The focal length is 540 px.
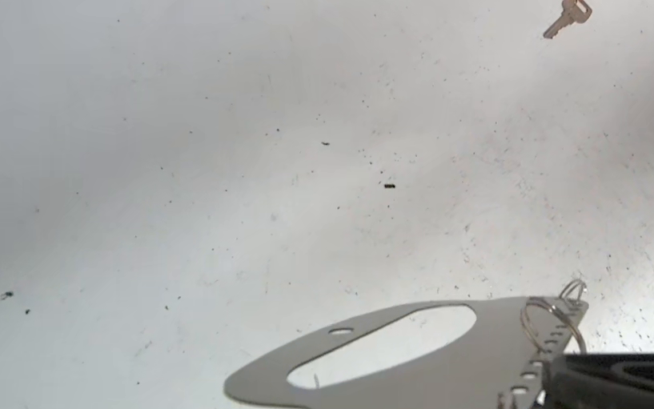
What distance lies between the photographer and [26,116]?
0.443 meters

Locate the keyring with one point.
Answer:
[396,382]

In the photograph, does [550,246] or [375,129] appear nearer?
[550,246]

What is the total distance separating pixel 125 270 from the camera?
41.1cm

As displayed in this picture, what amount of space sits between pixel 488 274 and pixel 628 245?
0.375 feet

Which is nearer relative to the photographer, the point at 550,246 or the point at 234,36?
the point at 550,246

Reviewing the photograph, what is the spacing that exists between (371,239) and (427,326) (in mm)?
69

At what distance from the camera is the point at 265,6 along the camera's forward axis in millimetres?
449

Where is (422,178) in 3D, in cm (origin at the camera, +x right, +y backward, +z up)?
(7.2, -40.4, 1.8)

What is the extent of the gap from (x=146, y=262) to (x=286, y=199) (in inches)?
3.68

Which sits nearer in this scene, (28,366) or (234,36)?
(28,366)

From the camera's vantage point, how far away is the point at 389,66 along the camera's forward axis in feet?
1.402

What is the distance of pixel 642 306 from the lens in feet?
1.194

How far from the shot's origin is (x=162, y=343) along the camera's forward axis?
0.398 meters

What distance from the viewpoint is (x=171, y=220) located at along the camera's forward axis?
41.6 cm

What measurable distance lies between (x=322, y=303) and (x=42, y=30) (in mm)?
272

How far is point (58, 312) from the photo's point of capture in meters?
0.409

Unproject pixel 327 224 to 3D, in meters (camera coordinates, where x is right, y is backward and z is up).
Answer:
(0.005, -0.404, -0.012)
